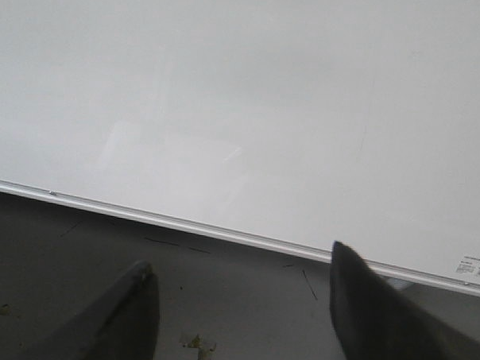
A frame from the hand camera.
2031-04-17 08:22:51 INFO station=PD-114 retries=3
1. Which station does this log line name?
PD-114
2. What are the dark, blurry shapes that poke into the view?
They look like the gripper's own fingers.
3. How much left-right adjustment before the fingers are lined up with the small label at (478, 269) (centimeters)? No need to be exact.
Right 27 centimeters
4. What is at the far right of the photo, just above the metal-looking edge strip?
A small printed label
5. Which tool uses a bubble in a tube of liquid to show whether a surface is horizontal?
A spirit level
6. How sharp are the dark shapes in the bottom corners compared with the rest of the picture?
They are blurry and out of focus, while the rest is sharper.
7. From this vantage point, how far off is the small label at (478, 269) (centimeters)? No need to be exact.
Approximately 45 centimeters
